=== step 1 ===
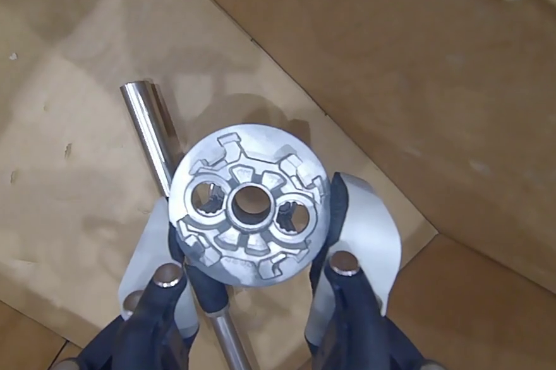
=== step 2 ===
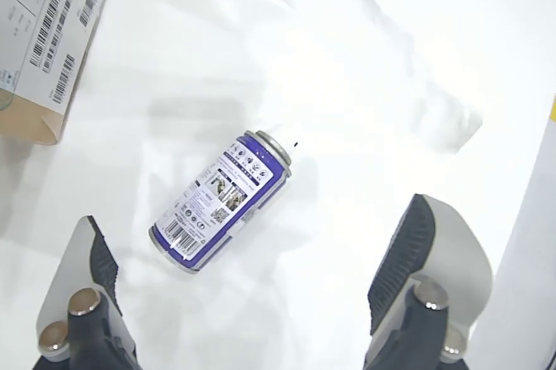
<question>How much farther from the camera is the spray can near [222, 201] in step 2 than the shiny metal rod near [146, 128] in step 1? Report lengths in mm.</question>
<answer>38 mm</answer>
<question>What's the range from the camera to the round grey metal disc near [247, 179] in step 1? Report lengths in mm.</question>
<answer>105 mm</answer>
